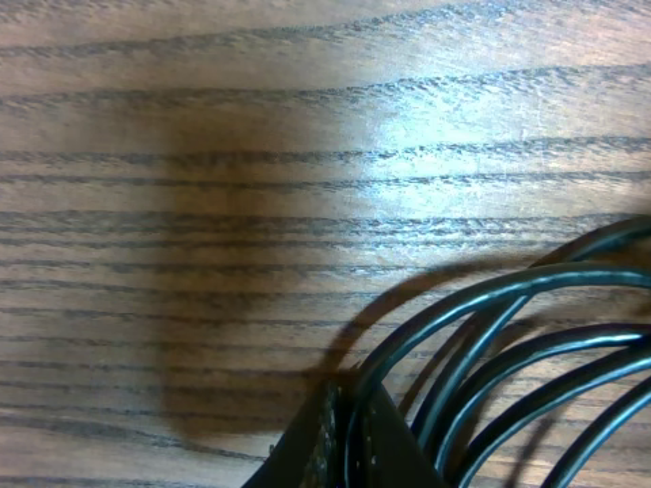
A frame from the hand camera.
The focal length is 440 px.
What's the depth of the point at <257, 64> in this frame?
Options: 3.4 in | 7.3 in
3.4 in
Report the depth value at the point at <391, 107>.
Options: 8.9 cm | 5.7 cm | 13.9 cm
8.9 cm
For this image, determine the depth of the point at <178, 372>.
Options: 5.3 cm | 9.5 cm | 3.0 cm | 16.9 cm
9.5 cm
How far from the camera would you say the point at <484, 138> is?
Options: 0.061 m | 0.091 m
0.091 m
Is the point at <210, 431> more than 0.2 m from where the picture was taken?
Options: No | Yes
No
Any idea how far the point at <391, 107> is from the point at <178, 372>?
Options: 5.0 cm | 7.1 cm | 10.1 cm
7.1 cm
